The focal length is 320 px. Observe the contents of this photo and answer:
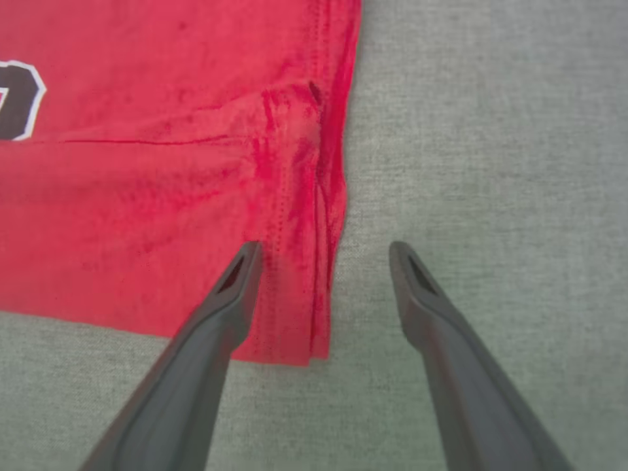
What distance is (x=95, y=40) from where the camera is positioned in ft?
0.47

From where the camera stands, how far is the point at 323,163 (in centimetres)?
12.5

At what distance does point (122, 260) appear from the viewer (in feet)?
0.43

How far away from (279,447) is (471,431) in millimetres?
89

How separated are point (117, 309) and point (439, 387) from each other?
4.90 inches

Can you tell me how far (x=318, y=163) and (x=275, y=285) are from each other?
0.05 meters

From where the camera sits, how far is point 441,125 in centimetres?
12.4

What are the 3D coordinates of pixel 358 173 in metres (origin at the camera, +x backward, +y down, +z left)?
(-0.124, -0.024, -0.017)

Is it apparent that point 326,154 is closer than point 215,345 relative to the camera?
No

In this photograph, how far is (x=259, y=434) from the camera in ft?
0.40

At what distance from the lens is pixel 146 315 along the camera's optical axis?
5.10 inches

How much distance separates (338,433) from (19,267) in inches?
5.94

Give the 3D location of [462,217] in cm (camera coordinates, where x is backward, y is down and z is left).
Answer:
(-11.9, -0.7, -5.6)

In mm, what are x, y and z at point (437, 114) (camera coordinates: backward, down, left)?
(-125, -48, -49)

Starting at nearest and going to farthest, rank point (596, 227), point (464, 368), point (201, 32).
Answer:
point (464, 368) < point (596, 227) < point (201, 32)

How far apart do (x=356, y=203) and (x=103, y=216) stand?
10.5 cm

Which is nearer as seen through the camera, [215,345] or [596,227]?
[215,345]

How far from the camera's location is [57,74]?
14.3cm

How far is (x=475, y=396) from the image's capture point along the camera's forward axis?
0.197ft

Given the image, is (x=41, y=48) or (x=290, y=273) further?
(x=41, y=48)

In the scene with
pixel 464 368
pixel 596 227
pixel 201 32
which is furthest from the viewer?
pixel 201 32

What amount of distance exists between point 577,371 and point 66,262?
0.674 feet

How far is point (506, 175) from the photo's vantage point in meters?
0.12
